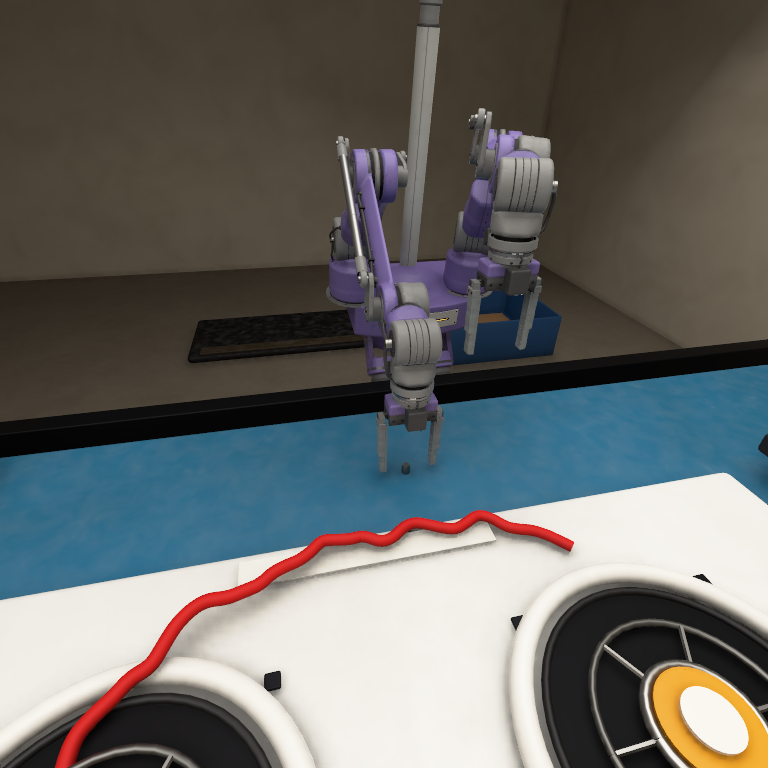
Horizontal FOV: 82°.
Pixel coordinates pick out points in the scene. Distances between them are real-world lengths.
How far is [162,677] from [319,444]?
0.457 meters

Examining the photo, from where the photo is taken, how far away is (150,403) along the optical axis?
2.260 m

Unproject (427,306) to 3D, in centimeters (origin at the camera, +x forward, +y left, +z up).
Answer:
(71.3, -7.0, 12.4)

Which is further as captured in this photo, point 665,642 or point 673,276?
point 673,276

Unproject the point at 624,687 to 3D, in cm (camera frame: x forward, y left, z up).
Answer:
(47.8, -25.9, -32.6)

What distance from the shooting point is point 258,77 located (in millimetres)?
3388

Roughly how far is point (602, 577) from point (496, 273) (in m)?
0.432

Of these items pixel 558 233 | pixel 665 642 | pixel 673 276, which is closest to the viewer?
pixel 665 642

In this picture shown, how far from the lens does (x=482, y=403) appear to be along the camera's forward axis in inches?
39.32

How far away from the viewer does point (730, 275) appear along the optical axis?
2523 millimetres

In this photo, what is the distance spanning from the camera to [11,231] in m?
3.550

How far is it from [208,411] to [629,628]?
2.820ft

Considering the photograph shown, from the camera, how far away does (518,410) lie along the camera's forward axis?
0.978m

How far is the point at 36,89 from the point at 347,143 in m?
3.718

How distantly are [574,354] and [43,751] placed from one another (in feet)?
9.359

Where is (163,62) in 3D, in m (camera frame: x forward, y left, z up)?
(3.219, 1.598, 2.331)

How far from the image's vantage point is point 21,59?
3.045 meters

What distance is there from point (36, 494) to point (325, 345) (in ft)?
6.710

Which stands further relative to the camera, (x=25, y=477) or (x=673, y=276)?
(x=673, y=276)

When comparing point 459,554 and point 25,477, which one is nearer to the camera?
point 459,554

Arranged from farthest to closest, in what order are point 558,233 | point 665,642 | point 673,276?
point 558,233
point 673,276
point 665,642

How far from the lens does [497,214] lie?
607 mm

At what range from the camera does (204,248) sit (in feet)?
12.918
